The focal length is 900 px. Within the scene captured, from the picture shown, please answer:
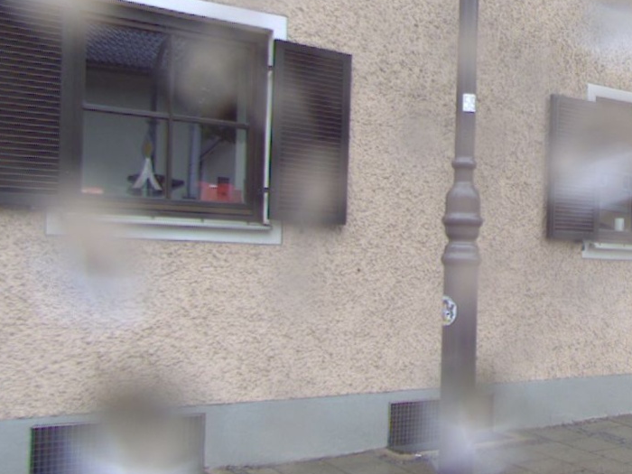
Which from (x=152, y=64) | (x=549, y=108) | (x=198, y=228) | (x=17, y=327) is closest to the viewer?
(x=17, y=327)

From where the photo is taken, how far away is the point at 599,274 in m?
7.36

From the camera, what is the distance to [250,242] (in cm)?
599

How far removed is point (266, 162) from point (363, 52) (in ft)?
3.43

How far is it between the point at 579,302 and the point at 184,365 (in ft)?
10.9

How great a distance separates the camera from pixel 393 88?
21.2 ft

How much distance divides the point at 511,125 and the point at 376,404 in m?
2.32

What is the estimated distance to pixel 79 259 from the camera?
220 inches

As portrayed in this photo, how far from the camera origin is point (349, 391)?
20.7 ft

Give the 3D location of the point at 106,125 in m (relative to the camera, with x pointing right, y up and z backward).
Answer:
(-2.46, 1.29, -11.79)

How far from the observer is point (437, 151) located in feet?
21.8

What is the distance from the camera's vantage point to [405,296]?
21.4 ft

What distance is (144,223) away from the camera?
5726 millimetres

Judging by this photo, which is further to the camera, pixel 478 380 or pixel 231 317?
pixel 478 380

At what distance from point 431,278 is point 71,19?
2.85 m

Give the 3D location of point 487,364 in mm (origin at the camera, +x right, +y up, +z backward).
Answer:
(1319, -949, -6816)

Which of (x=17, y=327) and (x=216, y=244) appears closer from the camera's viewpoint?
(x=17, y=327)

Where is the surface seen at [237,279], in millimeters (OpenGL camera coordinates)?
(-474, -265, -5977)

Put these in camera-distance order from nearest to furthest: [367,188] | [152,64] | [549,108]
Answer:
[367,188]
[549,108]
[152,64]

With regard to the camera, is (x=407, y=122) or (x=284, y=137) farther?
(x=407, y=122)

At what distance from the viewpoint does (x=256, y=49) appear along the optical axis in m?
6.08

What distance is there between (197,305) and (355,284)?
3.64 feet

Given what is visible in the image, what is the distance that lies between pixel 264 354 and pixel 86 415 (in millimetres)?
1116
